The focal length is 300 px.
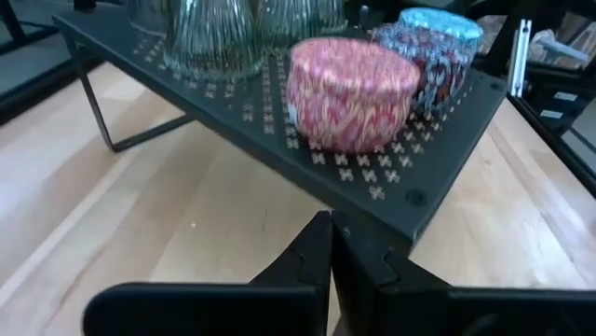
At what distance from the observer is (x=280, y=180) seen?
0.329 metres

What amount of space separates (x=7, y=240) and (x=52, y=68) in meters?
0.289

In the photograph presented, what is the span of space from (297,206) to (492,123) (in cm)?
38.9

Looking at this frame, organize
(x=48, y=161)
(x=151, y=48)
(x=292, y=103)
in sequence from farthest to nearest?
(x=48, y=161)
(x=151, y=48)
(x=292, y=103)

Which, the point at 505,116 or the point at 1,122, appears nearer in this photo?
the point at 1,122

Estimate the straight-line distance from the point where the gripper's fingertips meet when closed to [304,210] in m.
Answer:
0.194

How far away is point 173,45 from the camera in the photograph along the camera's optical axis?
0.612 ft

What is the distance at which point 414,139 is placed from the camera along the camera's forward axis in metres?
0.165

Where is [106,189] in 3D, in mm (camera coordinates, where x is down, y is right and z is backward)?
(18, -186, -286)

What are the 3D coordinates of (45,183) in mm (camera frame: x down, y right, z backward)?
(11, -242, -282)

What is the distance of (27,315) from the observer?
0.657 feet

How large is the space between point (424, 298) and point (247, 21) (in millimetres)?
192

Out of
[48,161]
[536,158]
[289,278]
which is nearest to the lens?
[289,278]

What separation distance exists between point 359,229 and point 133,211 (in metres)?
0.250

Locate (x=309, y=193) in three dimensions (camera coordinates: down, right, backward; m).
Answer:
(0.010, 0.004, -0.137)

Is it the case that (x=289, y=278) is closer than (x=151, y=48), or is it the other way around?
(x=289, y=278)

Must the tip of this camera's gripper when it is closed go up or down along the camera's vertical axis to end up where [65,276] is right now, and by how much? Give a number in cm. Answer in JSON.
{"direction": "down", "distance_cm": 5.9}

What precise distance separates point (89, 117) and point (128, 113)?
0.139 ft

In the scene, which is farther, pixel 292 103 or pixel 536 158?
pixel 536 158

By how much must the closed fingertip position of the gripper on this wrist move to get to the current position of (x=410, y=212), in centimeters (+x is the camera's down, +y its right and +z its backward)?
(-0.2, 3.5, -1.5)

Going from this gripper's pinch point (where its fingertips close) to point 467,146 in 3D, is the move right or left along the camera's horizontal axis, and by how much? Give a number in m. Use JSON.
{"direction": "right", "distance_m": 0.082}

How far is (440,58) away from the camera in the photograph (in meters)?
0.158

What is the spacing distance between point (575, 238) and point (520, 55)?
1.413ft

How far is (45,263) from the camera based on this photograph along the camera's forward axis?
0.743 ft

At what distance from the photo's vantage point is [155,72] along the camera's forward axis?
186 millimetres

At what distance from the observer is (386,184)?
13.6 centimetres

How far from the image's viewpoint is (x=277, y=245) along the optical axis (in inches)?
10.46
